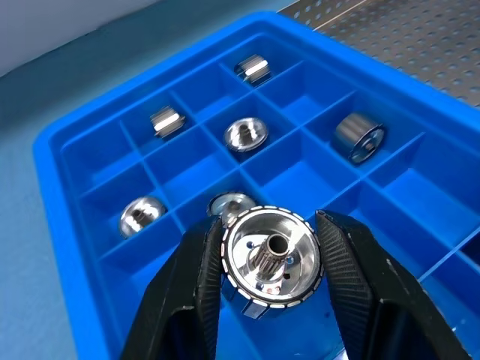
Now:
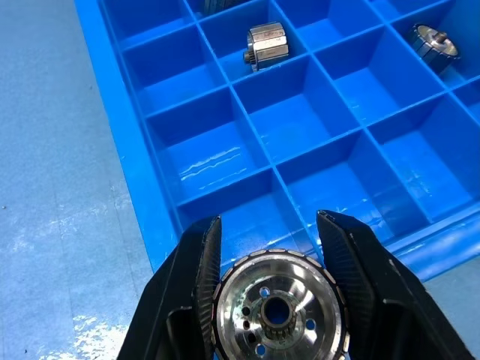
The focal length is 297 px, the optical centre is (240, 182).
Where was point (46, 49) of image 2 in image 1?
[38, 310]
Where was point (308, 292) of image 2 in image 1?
moved
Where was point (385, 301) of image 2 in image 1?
on the gripper
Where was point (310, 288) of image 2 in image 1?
moved
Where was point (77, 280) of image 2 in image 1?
out of view
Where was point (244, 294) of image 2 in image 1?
moved
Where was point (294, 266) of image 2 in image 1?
moved
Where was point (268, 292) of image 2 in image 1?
moved
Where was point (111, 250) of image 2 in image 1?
out of view
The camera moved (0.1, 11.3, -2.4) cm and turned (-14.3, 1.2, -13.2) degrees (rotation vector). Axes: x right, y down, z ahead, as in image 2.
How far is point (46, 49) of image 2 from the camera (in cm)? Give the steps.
Match in image 1: (38, 310)
Lens distortion: small
With the camera's turn undone = (38, 310) rotated by (14.3, -1.2, 13.2) degrees = (25, 184)
Parallax in y = 184 - 49 = 135 px
Pixels from centre = 184 - 182 = 2 px
Depth = (focal length * move down - pixels from centre * move ahead) / parallax = (297 * 11.3 - 2 * (-2.4)) / 135 = (3356.1 - (-4.8)) / 135 = 3360.9 / 135 = 24.9 cm
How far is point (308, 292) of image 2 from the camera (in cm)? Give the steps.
Match in image 1: it moved, so can't triangulate
Estimated depth ~ 8.4 cm
